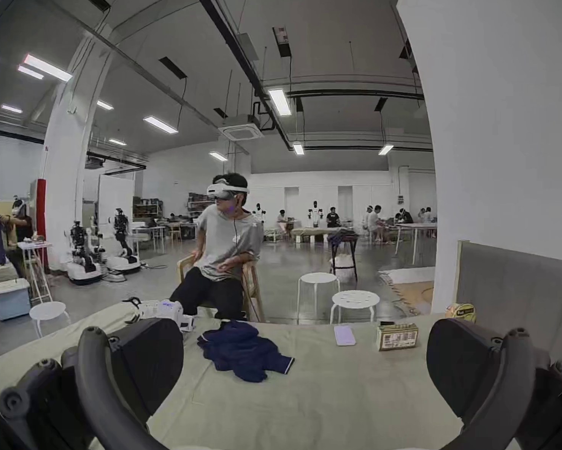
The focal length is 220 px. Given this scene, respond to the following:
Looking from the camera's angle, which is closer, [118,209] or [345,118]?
[118,209]

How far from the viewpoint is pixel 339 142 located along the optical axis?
877.7 cm

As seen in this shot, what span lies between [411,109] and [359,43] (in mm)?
4251

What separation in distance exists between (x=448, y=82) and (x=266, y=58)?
18.565 ft

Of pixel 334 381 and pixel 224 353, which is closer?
pixel 334 381

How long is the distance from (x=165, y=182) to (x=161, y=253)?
203.30 inches

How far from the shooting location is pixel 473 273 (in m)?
0.684

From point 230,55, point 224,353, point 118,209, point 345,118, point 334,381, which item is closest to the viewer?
point 334,381

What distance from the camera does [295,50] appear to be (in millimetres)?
4493

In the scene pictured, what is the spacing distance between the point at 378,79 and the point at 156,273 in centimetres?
768.6

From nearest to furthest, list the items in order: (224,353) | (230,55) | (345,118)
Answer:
(224,353) → (230,55) → (345,118)

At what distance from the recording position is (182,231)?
886.0 cm

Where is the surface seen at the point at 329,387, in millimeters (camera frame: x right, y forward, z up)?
(132, 525, -492)

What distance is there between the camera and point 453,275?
39.80 inches

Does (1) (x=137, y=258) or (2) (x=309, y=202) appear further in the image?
(2) (x=309, y=202)

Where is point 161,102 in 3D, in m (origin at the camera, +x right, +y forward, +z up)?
(-4.429, 6.262, 4.314)

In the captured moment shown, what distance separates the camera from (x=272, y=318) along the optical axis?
2035 mm

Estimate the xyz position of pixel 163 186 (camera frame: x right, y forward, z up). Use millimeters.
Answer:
(-5670, 9377, 1758)

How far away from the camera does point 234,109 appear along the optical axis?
25.334 feet

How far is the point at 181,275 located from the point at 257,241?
61.8cm

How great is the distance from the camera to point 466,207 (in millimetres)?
890

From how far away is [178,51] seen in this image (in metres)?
4.094

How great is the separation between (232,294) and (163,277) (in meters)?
2.687
